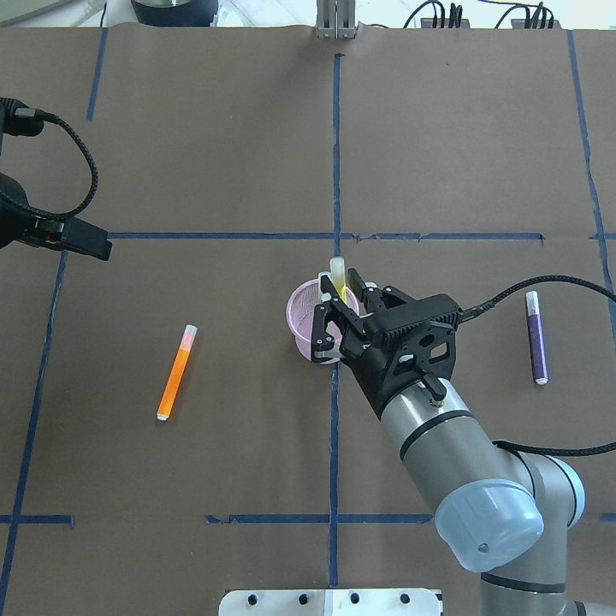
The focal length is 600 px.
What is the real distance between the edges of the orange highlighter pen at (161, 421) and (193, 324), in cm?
13.8
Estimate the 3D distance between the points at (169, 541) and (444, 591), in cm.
34.4
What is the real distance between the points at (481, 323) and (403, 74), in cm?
45.3
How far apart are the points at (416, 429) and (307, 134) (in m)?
0.611
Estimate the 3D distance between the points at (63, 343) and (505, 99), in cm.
77.8
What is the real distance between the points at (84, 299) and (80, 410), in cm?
16.2
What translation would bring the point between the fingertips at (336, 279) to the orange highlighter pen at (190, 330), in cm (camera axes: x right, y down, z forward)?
-20.8, 6.4, 15.7
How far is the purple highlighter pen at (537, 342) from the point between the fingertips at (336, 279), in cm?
32.7
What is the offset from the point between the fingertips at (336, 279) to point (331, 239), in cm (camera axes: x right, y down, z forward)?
-1.2, -6.9, 21.5
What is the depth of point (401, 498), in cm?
76.4
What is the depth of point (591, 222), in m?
0.908
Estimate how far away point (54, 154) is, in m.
0.939
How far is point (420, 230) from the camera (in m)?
0.900
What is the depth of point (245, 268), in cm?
88.3
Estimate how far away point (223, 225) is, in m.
0.903
